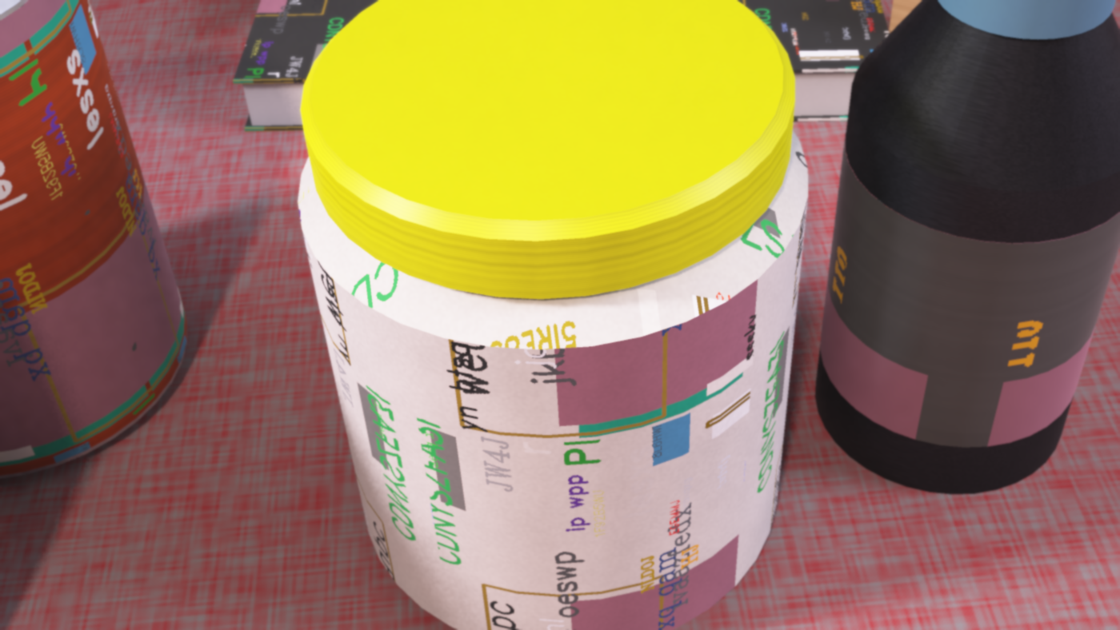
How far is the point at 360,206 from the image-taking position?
0.206 m

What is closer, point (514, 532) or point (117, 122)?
point (514, 532)

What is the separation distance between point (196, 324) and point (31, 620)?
0.086 meters

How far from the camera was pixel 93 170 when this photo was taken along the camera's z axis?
0.902ft

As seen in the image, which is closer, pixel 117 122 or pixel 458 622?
pixel 458 622

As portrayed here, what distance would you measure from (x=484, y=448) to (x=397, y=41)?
0.069 m

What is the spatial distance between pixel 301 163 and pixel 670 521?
0.186 m

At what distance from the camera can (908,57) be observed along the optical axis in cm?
24.5

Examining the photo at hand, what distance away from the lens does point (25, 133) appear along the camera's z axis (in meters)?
0.256

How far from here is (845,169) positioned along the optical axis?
0.266m

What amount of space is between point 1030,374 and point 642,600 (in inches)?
3.41

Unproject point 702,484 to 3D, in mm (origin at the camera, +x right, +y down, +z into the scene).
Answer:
(24, 29, 238)

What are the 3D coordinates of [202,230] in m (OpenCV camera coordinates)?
(-0.093, -0.022, 0.365)

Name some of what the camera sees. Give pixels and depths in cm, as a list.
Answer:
- jar [558, 297]: 20.4 cm

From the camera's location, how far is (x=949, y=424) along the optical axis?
0.909 feet

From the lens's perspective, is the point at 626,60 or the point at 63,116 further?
the point at 63,116

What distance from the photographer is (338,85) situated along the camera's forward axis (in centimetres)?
22.2

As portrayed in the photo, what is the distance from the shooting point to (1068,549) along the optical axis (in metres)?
0.280
